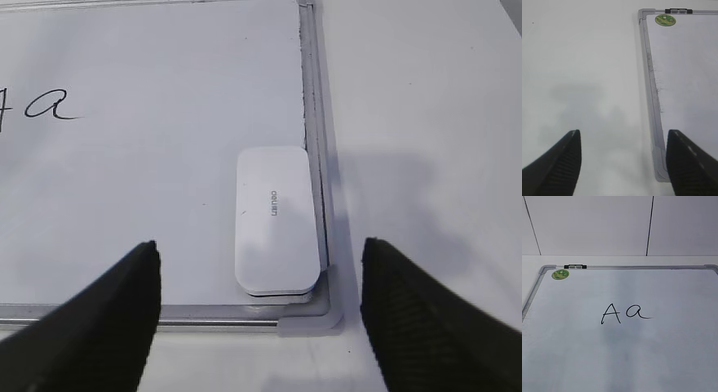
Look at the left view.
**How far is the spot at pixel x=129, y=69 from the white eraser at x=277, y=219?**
0.280 metres

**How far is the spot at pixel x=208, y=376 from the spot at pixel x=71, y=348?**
0.235 metres

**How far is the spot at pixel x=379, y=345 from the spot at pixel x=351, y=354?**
0.193 metres

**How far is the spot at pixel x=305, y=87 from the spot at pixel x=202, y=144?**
0.131 metres

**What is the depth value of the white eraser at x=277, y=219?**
0.314 metres

